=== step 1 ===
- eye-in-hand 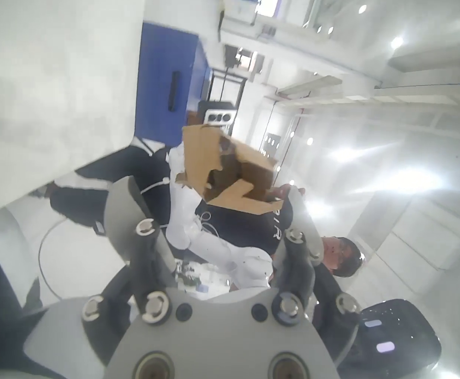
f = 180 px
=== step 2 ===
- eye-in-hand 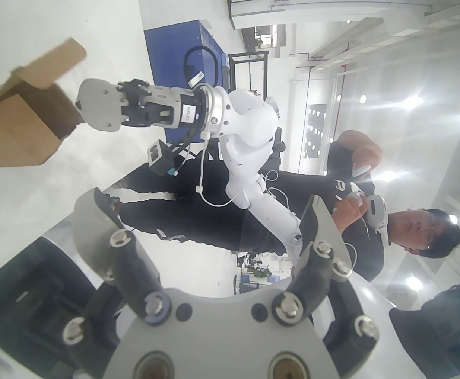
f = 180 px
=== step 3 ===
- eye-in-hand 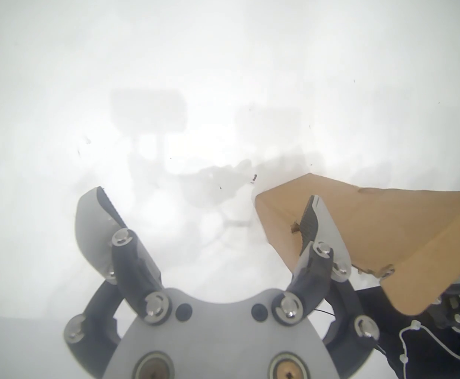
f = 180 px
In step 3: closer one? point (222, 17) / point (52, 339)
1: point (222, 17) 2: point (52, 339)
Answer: 1: point (222, 17)
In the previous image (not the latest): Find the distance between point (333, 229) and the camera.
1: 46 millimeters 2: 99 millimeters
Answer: 2: 99 millimeters
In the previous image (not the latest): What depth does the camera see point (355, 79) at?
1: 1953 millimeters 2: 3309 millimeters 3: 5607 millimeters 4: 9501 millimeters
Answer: 3: 5607 millimeters
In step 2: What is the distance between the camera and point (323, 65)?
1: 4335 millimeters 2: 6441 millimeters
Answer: 2: 6441 millimeters
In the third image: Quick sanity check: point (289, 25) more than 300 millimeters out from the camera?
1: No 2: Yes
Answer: 1: No
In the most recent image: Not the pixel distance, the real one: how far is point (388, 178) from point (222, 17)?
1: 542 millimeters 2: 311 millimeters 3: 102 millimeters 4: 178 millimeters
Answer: 2: 311 millimeters
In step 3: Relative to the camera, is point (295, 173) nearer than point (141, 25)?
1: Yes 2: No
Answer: 2: No
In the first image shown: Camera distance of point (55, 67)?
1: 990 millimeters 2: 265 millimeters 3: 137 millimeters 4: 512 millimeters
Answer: 2: 265 millimeters
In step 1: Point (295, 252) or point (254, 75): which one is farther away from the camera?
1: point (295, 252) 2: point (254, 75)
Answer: 2: point (254, 75)
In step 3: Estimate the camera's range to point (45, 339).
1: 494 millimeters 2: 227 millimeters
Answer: 2: 227 millimeters
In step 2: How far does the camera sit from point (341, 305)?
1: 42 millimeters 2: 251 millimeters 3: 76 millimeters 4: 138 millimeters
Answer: 3: 76 millimeters
